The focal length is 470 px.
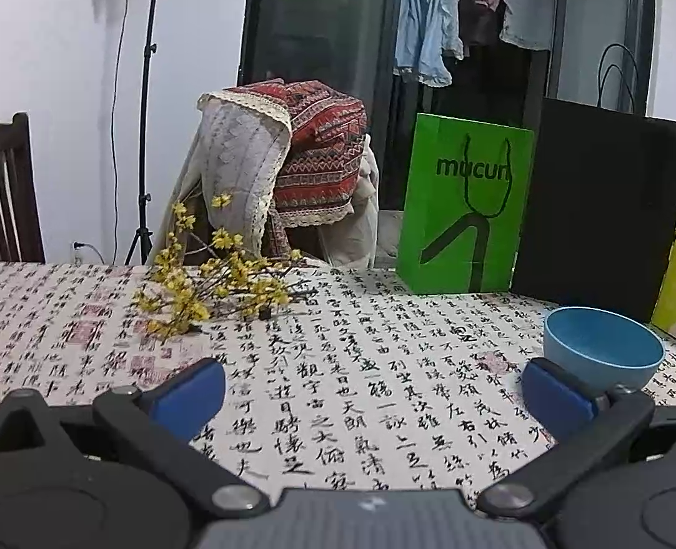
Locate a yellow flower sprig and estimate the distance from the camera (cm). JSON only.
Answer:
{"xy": [210, 281], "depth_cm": 63.3}

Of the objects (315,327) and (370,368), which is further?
(315,327)

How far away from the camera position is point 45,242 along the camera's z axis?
4.399 ft

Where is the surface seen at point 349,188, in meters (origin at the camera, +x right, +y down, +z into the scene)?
(0.030, -0.231, 1.253)

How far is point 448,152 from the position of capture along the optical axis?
2.184ft

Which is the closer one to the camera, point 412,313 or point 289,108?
point 412,313

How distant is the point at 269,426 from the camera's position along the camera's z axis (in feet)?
1.38

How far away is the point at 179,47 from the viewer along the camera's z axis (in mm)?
1683

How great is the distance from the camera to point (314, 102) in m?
1.20

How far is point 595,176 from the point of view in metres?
0.65

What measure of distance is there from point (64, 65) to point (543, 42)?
289.0cm

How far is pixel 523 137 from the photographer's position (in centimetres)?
68.0

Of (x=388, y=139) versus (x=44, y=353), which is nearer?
(x=44, y=353)

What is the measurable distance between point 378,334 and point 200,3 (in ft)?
5.62

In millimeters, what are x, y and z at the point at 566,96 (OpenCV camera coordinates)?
(1296, -1012, 2304)

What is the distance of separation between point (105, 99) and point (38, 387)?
164.2 centimetres

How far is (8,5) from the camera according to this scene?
83.6 cm

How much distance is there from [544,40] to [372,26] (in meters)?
1.49
